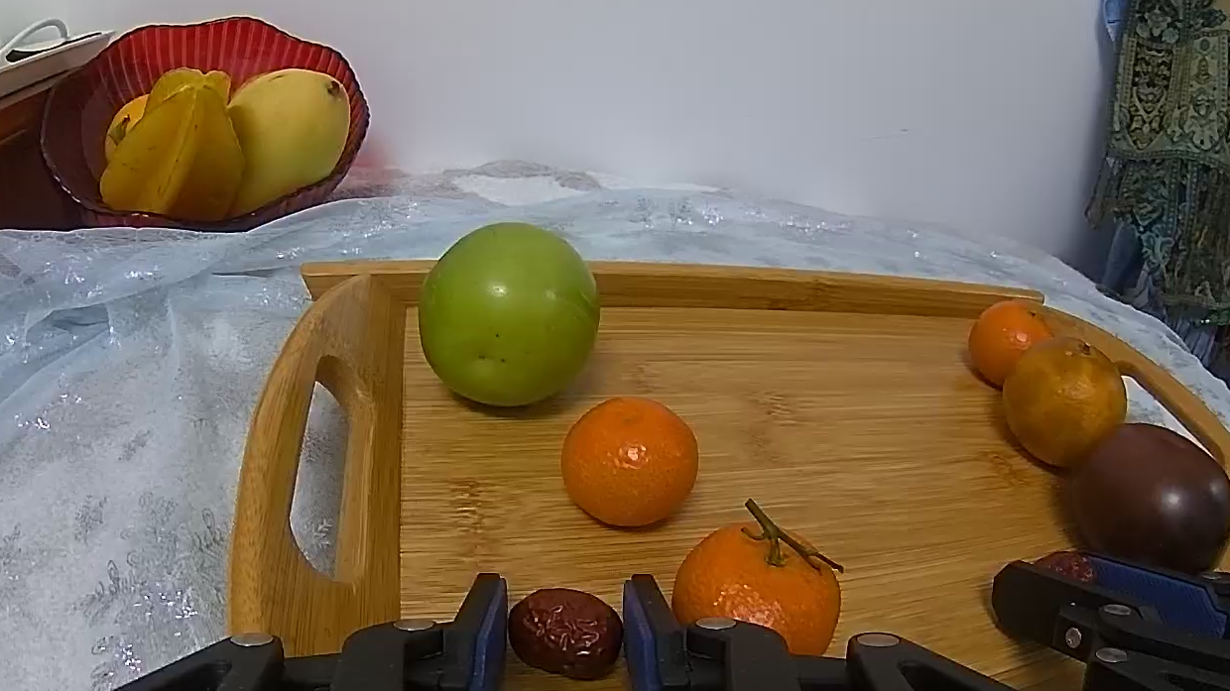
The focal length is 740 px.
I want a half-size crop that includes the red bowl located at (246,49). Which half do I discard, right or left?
Right
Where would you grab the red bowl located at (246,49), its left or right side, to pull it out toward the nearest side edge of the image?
Left
